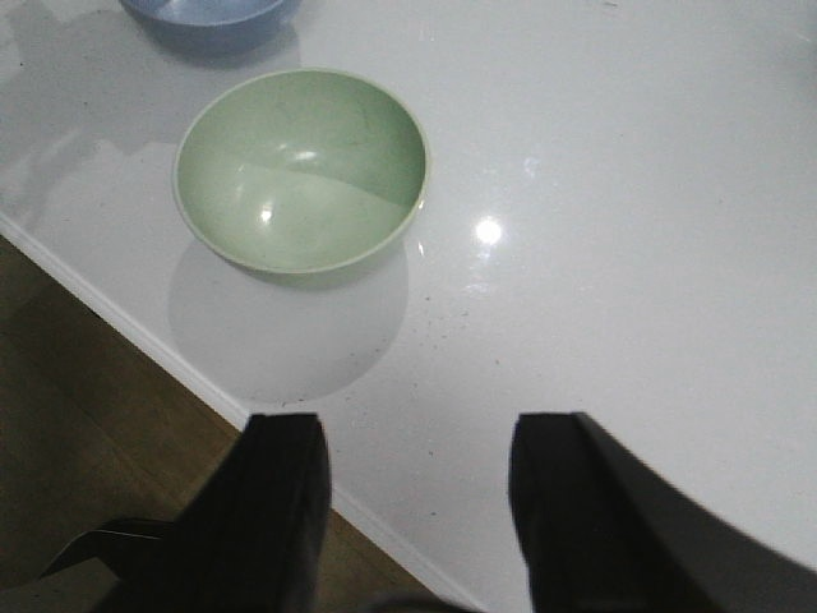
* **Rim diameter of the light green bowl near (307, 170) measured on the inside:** 12.2 centimetres
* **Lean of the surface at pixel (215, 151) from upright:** 24 degrees
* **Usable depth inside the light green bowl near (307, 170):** 5.2 centimetres
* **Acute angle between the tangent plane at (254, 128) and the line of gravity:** 23 degrees
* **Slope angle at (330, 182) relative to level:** 17 degrees
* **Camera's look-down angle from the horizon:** 64 degrees
